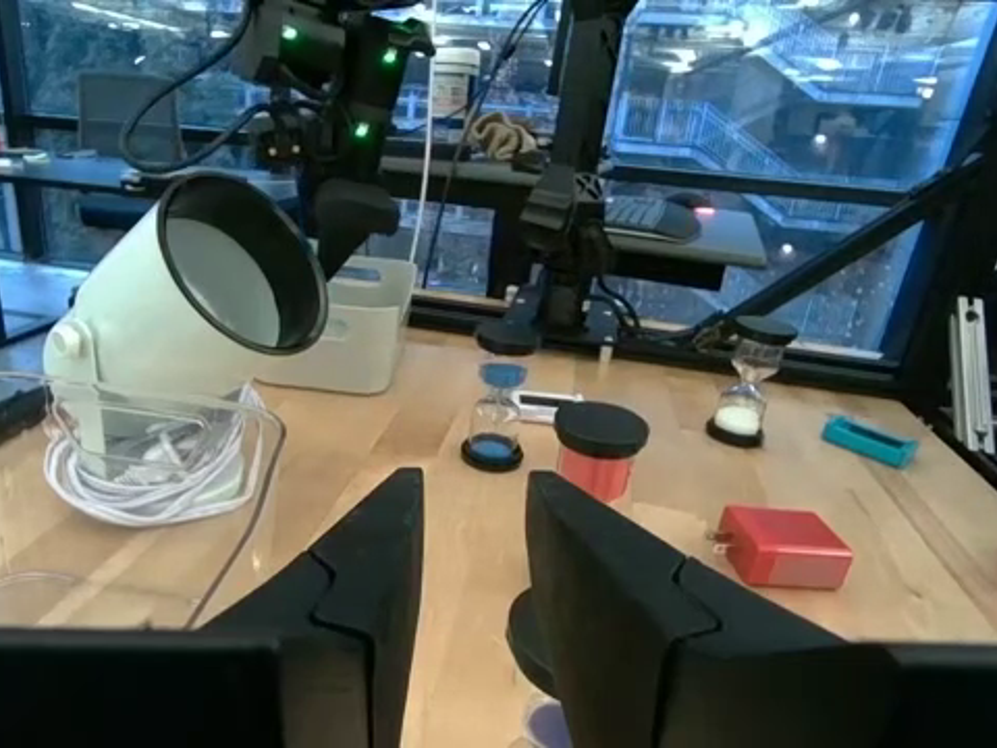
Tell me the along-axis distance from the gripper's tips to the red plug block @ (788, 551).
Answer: 22.2 cm.
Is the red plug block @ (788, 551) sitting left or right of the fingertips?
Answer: Right.
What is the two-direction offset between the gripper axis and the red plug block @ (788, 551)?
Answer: Right: 20.0 cm, then down: 16.1 cm.
